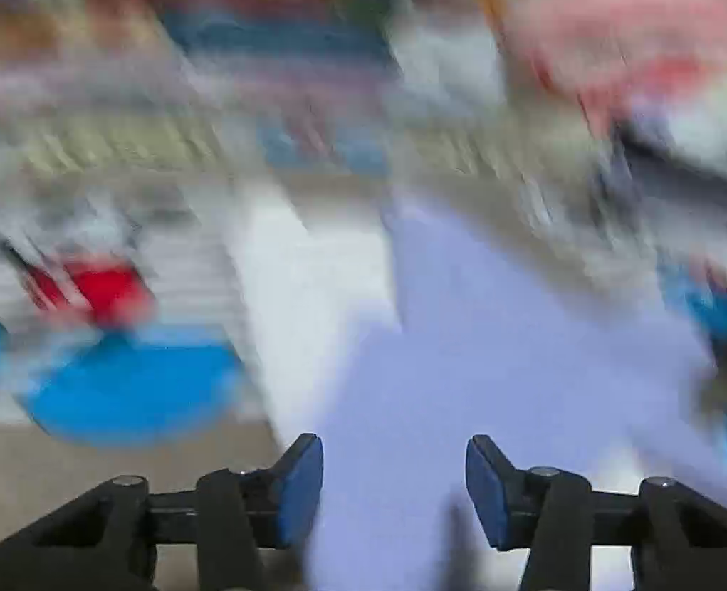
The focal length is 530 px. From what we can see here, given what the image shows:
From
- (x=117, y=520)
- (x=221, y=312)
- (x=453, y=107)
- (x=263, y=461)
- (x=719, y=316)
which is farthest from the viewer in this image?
(x=453, y=107)

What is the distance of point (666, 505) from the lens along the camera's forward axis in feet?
0.258

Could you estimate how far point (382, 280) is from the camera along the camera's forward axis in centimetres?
31.0

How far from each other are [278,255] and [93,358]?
0.132 metres

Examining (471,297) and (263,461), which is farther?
(471,297)

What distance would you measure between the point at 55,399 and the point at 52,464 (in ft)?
0.129

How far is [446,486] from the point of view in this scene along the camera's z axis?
19.0 centimetres

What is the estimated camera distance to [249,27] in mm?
1127

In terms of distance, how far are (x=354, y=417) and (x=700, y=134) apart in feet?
1.818

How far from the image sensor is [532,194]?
56.8 centimetres

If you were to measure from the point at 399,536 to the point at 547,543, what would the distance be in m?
0.107

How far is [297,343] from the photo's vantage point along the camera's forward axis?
0.835ft

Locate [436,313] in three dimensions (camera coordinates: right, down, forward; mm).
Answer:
(40, 10, 289)

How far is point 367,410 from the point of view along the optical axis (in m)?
0.221

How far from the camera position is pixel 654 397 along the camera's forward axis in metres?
0.255

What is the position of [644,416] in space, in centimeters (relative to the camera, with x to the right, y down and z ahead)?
(14.3, 6.1, 24.0)

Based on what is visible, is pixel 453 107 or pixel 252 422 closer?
pixel 252 422

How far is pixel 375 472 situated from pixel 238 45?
1.181 m

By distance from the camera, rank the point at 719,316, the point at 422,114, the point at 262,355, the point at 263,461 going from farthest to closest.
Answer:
the point at 422,114 > the point at 719,316 > the point at 262,355 > the point at 263,461

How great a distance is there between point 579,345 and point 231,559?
0.853ft

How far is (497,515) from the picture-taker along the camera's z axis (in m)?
0.100

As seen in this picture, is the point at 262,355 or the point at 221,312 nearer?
the point at 262,355

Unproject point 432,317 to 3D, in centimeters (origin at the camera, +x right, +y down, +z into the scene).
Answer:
(3.7, 1.2, 28.7)
